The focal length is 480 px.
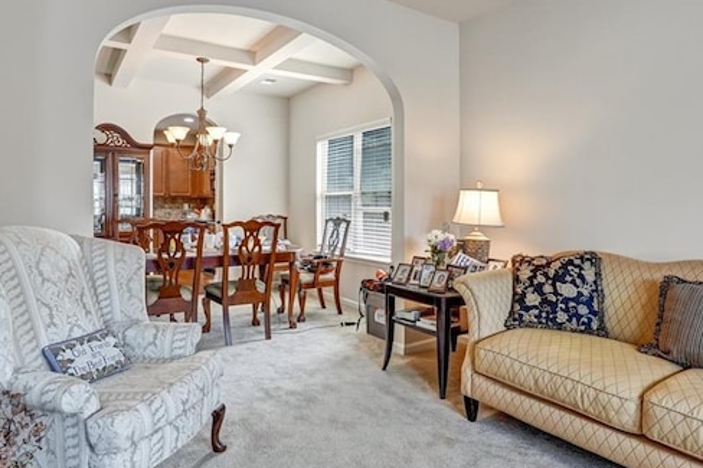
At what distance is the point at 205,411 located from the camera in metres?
2.18

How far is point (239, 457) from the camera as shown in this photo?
234 centimetres

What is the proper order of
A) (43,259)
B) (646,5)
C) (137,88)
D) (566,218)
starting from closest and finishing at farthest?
1. (43,259)
2. (646,5)
3. (566,218)
4. (137,88)

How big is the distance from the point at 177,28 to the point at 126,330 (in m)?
3.03

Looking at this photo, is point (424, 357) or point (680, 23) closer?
point (680, 23)

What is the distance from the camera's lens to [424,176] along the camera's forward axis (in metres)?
3.87

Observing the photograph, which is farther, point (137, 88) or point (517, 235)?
point (137, 88)

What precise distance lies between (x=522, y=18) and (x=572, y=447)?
2869 millimetres

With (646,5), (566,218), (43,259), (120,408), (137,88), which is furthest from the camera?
(137,88)

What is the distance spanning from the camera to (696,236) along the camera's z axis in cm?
254

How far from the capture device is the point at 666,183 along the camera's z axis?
264 centimetres

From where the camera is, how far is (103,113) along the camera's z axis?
231 inches

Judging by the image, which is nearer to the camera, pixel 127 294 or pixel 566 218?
pixel 127 294

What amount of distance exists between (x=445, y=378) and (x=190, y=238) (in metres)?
2.87

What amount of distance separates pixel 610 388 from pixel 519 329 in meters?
0.73

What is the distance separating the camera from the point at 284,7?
3.17m

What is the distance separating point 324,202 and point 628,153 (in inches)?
161

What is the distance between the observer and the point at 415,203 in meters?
3.85

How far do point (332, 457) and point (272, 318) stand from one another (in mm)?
2858

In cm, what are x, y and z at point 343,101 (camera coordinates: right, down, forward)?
(-9, -160, 576)

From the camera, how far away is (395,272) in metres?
3.48

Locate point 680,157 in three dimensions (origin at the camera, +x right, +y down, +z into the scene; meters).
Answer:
(1.84, -0.43, 2.57)

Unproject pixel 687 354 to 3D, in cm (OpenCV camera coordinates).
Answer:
(148, 53, 207)
